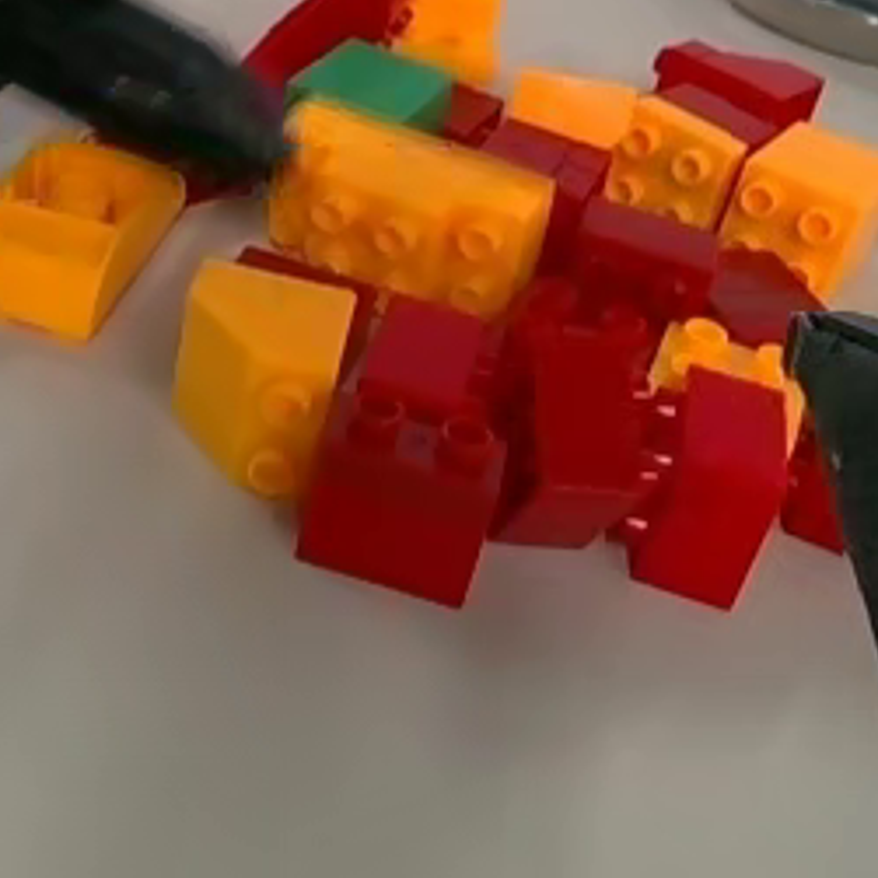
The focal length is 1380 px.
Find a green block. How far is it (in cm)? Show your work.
Position in the image: (397, 89)
Edge pixels: (313, 67), (449, 100)
Apparent span = √((449 - 313)² + (100 - 67)²) = 140 px
Actual span ≈ 3.6 cm
Depth = focal length × actual span / apparent span = 1380 × 3.6 / 140 = 35.5 cm
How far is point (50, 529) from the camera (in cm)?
25.4
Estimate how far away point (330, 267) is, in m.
0.307
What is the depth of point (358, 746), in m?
0.223
